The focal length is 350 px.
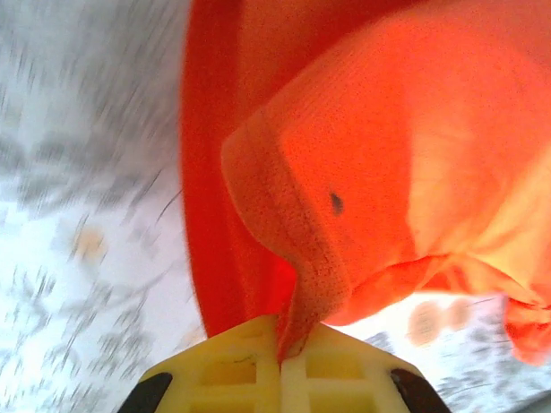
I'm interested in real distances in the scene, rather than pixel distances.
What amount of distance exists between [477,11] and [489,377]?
0.31 meters

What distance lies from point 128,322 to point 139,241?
0.144 ft

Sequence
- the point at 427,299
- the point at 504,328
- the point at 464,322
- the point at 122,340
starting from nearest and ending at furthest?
the point at 122,340 → the point at 427,299 → the point at 464,322 → the point at 504,328

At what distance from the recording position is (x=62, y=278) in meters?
0.17

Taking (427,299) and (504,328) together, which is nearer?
(427,299)

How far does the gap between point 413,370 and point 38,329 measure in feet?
0.58

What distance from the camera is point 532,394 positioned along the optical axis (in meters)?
0.35

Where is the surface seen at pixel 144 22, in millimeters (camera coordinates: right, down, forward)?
(-68, -96, 180)

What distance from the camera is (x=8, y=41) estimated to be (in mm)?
156

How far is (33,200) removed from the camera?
164mm

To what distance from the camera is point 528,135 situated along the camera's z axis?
0.23 metres

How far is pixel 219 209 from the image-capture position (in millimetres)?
194

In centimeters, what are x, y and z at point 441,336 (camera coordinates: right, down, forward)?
(13.8, 10.8, 29.0)

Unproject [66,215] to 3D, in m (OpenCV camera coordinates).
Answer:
(-0.103, 0.004, 0.170)

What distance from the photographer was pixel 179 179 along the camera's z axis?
0.19m

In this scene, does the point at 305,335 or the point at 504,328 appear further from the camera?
the point at 504,328

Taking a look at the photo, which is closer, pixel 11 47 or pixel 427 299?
pixel 11 47

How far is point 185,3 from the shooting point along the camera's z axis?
0.19 m

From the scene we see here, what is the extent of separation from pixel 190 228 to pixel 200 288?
34mm

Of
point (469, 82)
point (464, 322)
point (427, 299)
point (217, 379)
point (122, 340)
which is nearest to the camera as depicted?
point (217, 379)

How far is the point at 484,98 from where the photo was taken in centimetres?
21.2

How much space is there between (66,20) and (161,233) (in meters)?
0.11

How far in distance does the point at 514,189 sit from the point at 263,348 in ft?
0.80
